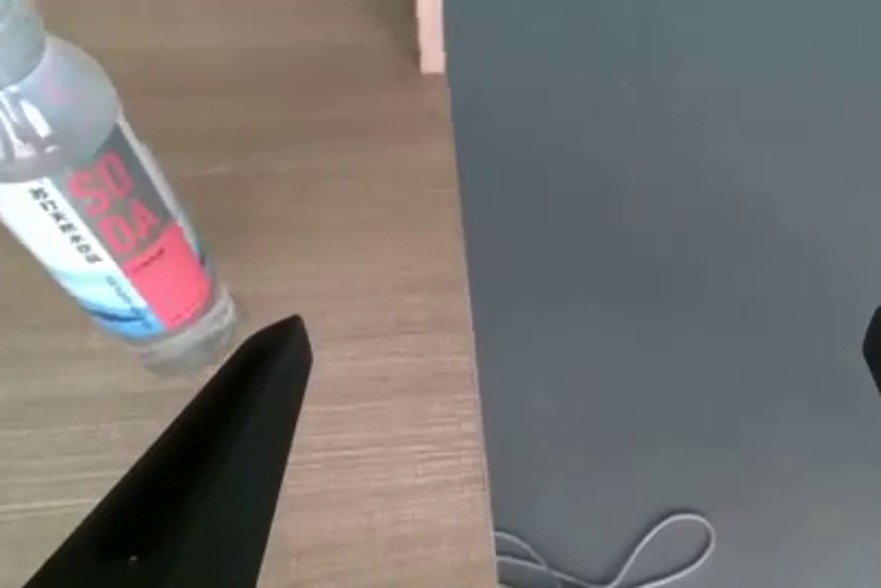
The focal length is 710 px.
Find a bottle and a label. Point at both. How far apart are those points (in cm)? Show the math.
Bottle: pixel (20, 120), depth ≈ 22.8 cm
Label: pixel (98, 221), depth ≈ 25.7 cm
Offset in the image plane ≈ 2.8 cm
Depth offset = 25.7 - 22.8 = 2.9 cm
Straight-line distance = sqrt(offset in the image plane^2 + depth offset^2) = sqrt(2.8^2 + 2.9^2) = 4.0 cm
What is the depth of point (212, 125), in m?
0.424
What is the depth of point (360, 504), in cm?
33.6
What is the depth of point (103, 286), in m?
0.285
